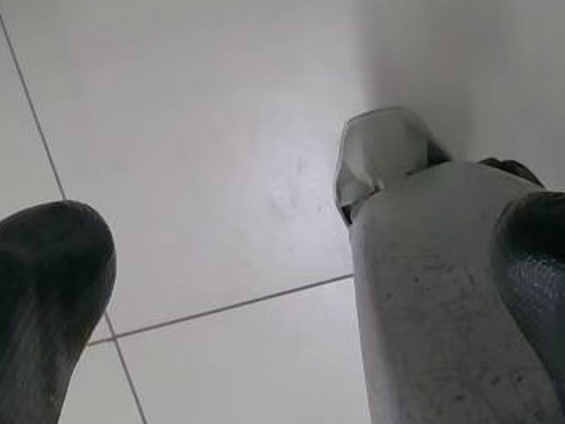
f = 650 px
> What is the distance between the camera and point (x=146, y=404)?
697 millimeters.
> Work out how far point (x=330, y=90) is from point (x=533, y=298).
515 millimeters.
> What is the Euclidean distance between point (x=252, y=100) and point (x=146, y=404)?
345 millimeters.
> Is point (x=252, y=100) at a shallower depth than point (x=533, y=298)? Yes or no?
No.
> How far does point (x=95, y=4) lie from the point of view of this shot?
594 millimeters.
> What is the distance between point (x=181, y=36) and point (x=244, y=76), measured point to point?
69 millimeters.
